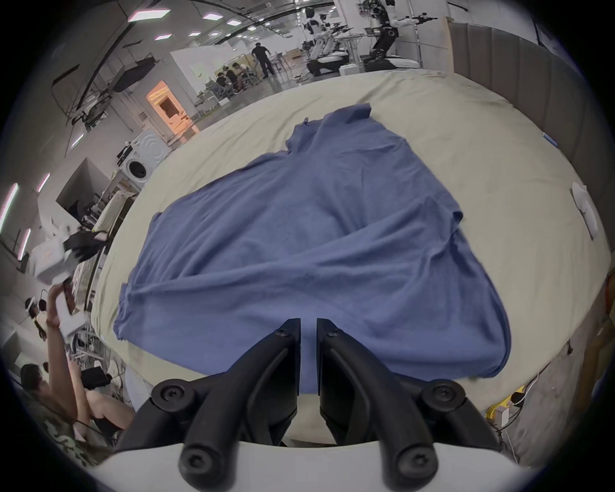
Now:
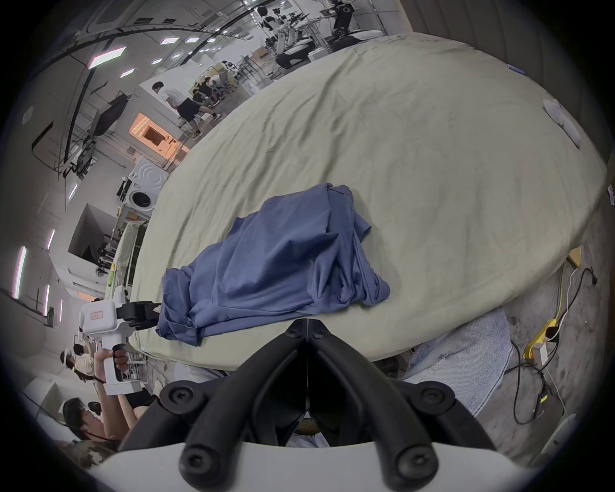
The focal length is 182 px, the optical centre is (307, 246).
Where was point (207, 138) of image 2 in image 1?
[218, 125]
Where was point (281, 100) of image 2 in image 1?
[303, 107]
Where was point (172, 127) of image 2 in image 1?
[188, 104]
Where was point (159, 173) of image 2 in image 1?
[161, 147]
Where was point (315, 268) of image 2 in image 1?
moved
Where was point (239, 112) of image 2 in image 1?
[255, 108]
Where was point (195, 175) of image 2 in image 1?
[192, 164]
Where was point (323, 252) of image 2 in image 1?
moved
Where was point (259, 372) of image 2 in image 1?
on the gripper
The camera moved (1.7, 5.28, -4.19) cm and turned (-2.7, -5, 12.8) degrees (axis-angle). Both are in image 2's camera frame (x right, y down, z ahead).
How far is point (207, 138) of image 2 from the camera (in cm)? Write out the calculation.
Same point in image 1: (218, 125)
Lens distortion: too large to triangulate
Depth ≈ 79.5 cm
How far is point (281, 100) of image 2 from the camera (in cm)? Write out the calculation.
Same point in image 1: (303, 107)
Lens distortion: too large to triangulate
Depth ≈ 47.9 cm
